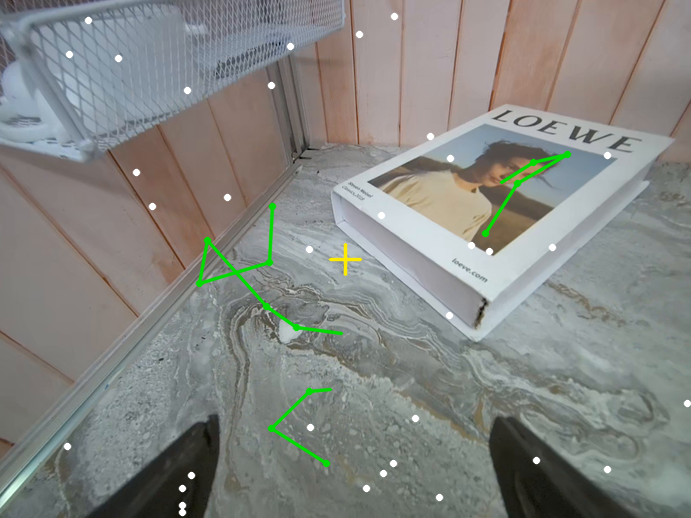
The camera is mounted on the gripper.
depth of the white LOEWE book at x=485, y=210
Approx. 8.7 in.
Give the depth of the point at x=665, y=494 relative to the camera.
Approx. 5.0 in.
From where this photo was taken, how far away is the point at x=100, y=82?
Approx. 5.6 in.
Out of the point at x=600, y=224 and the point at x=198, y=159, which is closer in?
The point at x=600, y=224.
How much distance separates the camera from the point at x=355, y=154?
Approx. 16.1 in.
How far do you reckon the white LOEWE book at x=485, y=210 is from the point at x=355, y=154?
Approx. 9.2 in.
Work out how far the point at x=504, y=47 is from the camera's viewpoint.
Approx. 13.4 in.
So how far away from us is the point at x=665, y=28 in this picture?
Approx. 11.1 in.
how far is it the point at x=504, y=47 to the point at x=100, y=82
Approx. 15.4 in.
